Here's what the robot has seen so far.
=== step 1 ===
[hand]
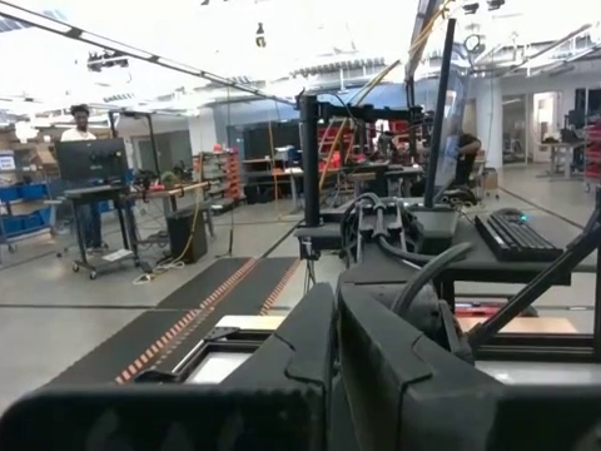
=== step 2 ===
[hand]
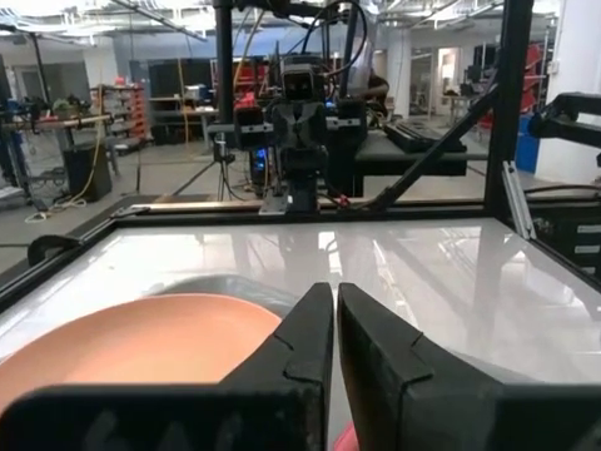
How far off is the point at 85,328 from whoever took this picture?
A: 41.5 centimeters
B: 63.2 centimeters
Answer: A
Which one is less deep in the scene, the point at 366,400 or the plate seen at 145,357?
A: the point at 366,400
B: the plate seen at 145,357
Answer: A
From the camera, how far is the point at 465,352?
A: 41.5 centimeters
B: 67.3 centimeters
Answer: A
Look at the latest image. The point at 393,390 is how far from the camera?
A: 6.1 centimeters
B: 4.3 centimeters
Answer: A
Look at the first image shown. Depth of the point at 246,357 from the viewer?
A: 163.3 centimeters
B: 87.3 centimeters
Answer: B
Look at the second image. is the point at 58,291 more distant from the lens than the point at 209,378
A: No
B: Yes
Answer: B
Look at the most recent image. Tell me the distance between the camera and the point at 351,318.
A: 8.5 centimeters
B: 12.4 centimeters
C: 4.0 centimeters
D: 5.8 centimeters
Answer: A
